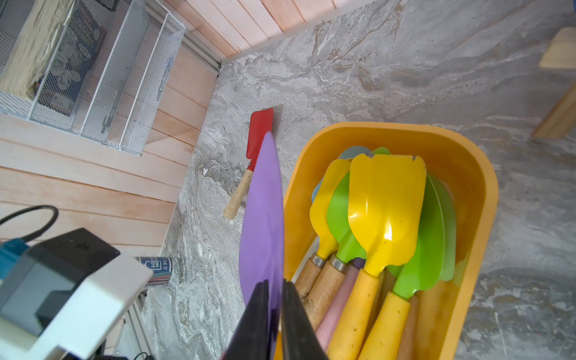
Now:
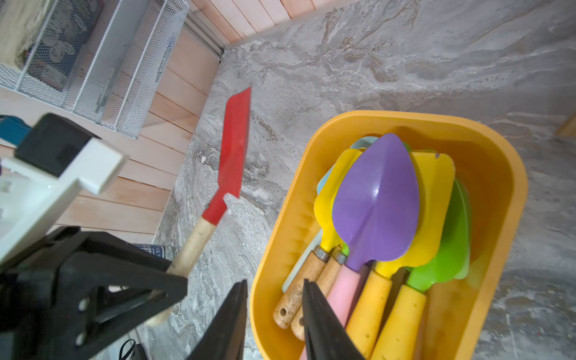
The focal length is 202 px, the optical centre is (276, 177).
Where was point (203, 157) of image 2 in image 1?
[205, 170]
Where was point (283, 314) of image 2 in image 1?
hidden
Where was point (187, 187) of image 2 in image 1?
[190, 199]
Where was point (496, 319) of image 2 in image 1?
[485, 317]
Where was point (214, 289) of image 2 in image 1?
[219, 298]
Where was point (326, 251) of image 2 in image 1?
[322, 258]
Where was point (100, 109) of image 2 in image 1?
[106, 130]
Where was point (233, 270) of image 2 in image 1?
[237, 279]
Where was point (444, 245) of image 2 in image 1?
[429, 248]
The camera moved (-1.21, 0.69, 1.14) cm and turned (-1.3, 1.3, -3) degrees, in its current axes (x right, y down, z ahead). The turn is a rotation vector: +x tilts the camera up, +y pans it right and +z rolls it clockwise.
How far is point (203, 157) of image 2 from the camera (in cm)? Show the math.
Same point in image 1: (205, 170)
Lens distortion: small
With the camera's turn undone = (205, 170) rotated by (1.3, -1.3, 3) degrees = (200, 161)
Parallax in y = 161 - 157 = 4 px, too small to triangulate
Depth: about 49.8 cm
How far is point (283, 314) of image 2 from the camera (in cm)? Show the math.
Same point in image 1: hidden, so can't triangulate
Depth: about 21.4 cm
